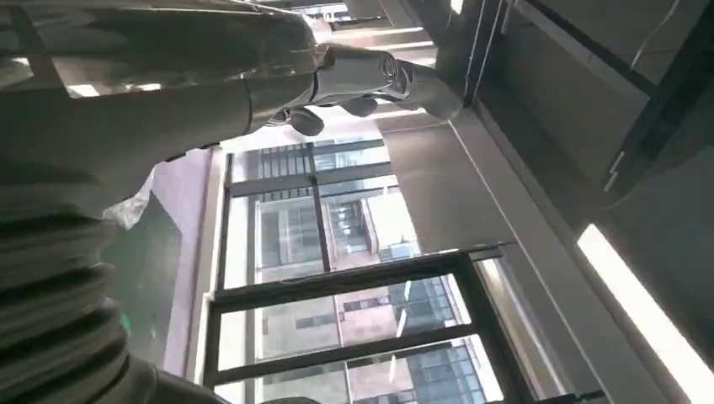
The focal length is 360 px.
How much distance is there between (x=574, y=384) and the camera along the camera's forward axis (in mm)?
2276

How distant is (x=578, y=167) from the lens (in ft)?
9.613

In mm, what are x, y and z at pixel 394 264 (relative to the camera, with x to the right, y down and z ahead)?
(259, 499, 2956)

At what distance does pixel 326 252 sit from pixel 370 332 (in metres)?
0.843

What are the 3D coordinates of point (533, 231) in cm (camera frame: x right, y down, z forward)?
(137.1, 21.9, 288.9)

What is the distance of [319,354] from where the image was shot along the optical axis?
262.3 centimetres

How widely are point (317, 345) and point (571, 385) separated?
172.8cm

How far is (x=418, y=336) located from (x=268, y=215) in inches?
73.86

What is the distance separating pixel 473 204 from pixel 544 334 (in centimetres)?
120.5

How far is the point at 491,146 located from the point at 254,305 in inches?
102.90

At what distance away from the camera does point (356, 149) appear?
4.119 m

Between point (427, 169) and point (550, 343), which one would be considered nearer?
point (550, 343)

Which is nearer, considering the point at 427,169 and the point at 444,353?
the point at 444,353

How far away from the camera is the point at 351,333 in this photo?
2731 mm

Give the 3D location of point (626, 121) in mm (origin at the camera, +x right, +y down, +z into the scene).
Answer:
(1745, -544, 2357)

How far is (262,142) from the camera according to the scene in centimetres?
380.4

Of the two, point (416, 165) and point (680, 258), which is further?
point (416, 165)

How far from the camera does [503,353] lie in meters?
2.501

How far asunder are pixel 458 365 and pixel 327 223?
5.548 ft

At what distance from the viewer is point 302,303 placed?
2913 mm

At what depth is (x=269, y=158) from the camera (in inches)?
160.59
